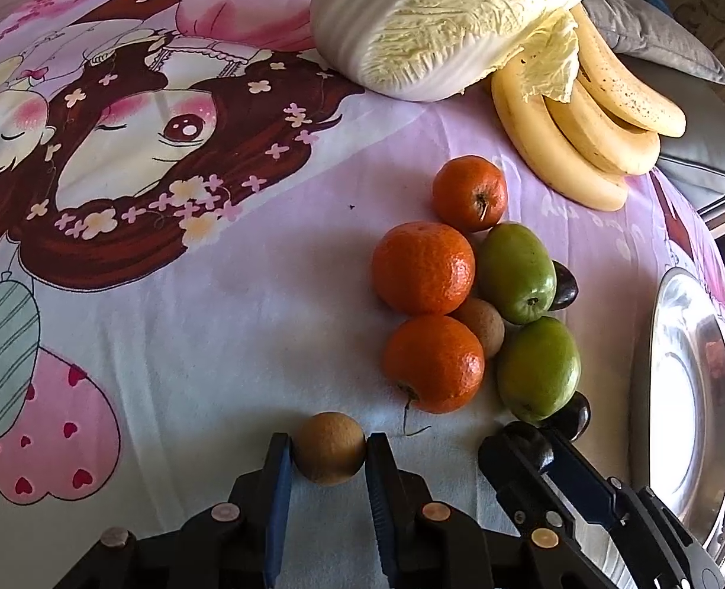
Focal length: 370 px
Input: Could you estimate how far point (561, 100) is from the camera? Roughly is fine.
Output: around 15 cm
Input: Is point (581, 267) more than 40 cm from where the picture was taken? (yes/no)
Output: no
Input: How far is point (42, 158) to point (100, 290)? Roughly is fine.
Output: around 10 cm
